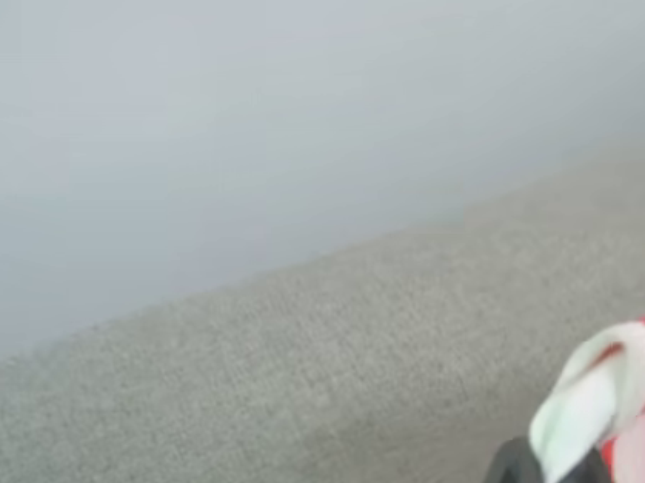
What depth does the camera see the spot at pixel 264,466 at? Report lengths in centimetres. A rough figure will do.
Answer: 25 centimetres
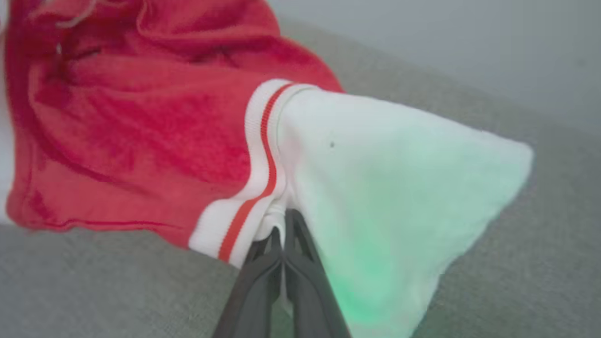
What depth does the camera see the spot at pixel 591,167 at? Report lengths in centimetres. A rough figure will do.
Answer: 20 centimetres
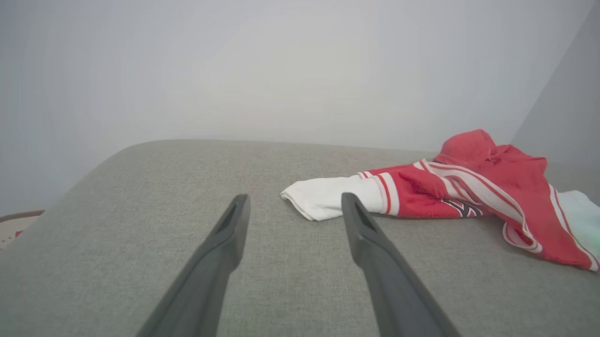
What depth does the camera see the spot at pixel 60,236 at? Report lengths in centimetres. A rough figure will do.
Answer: 25 centimetres
